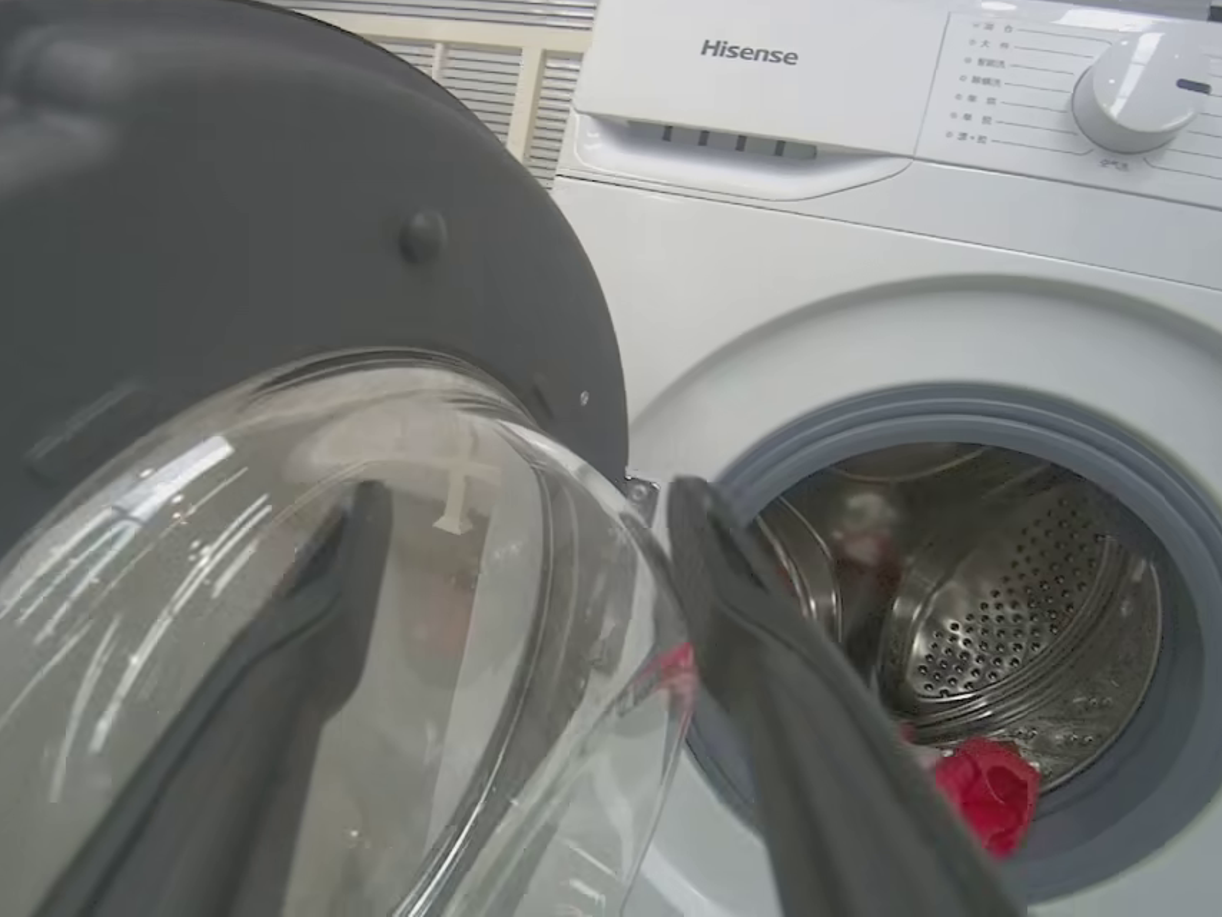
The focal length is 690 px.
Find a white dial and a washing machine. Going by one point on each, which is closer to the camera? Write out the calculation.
White dial: at (1144, 89), depth ≈ 32.9 cm
Washing machine: at (1010, 239), depth ≈ 36.9 cm
Compare the depths: 32.9 < 36.9
Answer: white dial
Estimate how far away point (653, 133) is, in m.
0.43
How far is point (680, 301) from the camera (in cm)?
43.3
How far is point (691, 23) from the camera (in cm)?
41.1
